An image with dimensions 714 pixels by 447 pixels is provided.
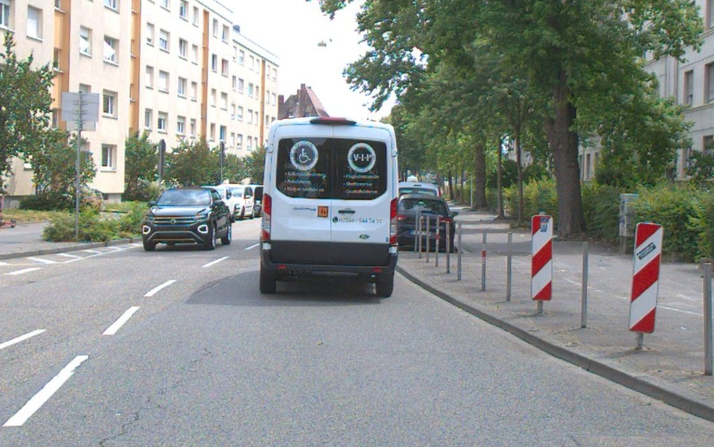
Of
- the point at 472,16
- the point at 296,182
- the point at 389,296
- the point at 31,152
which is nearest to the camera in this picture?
the point at 296,182

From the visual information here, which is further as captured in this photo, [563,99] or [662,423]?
[563,99]

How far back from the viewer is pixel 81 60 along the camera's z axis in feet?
180

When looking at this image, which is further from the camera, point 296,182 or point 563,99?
point 563,99

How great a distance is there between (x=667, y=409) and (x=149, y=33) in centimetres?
7059

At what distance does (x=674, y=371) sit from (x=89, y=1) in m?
50.5

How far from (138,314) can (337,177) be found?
345 cm

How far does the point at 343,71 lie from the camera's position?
236 ft

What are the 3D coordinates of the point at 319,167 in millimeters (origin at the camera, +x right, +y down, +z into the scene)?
(-523, -739, 15261)

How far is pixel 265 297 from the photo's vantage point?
51.2 feet

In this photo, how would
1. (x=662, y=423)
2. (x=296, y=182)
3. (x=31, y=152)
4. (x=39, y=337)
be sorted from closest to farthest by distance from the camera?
(x=662, y=423)
(x=39, y=337)
(x=296, y=182)
(x=31, y=152)

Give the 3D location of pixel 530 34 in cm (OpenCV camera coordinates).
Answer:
(469, -486, 2988)

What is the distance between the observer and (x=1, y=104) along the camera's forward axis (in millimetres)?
37228

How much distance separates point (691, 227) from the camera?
76.0ft

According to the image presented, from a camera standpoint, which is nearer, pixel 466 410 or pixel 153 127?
pixel 466 410

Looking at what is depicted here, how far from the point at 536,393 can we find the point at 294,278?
25.8 feet

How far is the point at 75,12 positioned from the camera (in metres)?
53.9

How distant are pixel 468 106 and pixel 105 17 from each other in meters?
23.9

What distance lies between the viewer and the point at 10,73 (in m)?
38.3

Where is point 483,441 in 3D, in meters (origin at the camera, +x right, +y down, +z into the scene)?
(0.78, 1.29, 6.93)

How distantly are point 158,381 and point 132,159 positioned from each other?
58.0m

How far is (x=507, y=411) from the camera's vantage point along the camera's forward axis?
7.99 metres

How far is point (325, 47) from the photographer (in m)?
60.7
